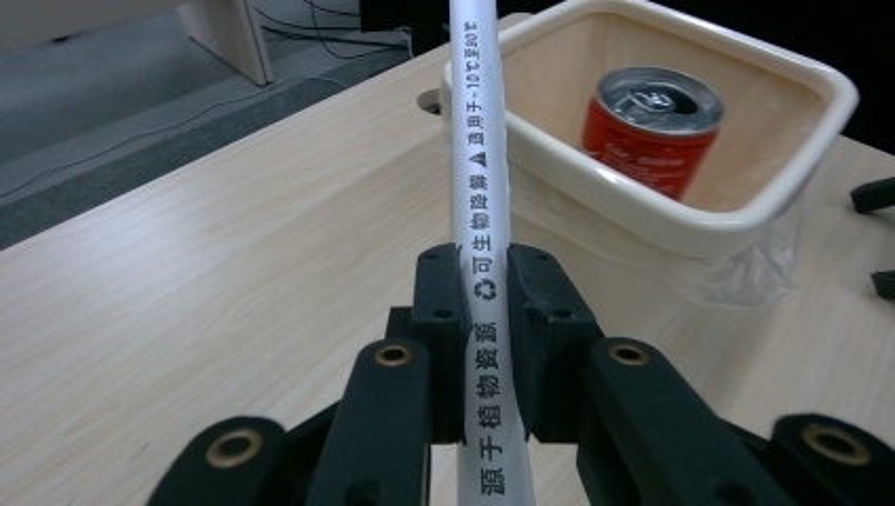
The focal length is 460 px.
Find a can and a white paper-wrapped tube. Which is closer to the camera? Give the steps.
Can: pixel (653, 108), depth ≈ 19.4 cm
White paper-wrapped tube: pixel (492, 466), depth ≈ 7.8 cm
Depths: 7.8 < 19.4
Answer: white paper-wrapped tube
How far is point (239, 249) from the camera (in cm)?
33.0
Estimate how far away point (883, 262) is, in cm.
35.6
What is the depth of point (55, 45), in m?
1.763
